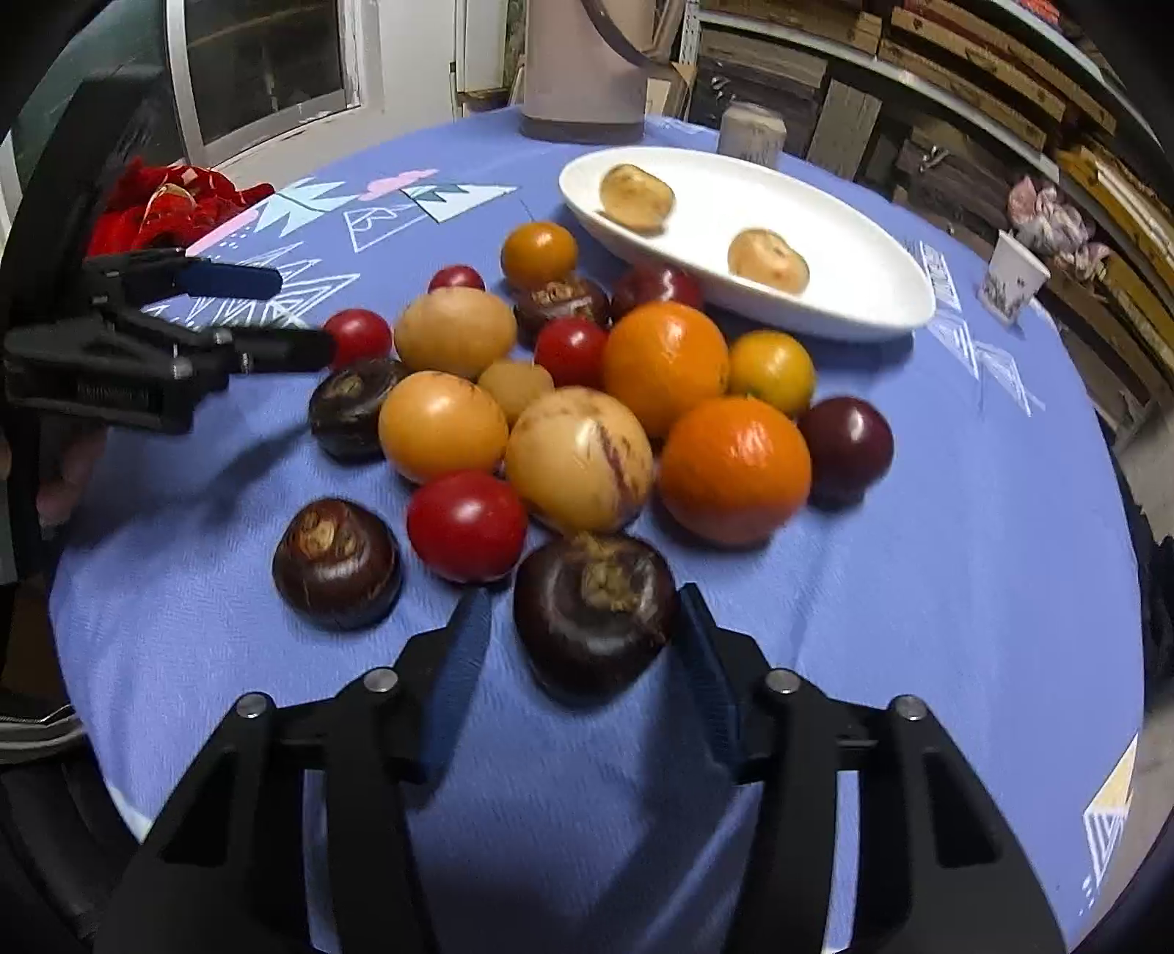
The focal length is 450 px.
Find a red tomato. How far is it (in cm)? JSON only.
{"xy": [467, 518], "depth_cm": 11.0}
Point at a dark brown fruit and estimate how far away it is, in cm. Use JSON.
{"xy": [336, 561], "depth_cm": 10.8}
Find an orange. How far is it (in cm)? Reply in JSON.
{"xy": [735, 461], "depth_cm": 11.4}
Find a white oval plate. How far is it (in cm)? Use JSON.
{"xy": [866, 293], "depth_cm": 24.1}
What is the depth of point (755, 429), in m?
0.12
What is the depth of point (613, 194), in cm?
21.8
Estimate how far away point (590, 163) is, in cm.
26.5
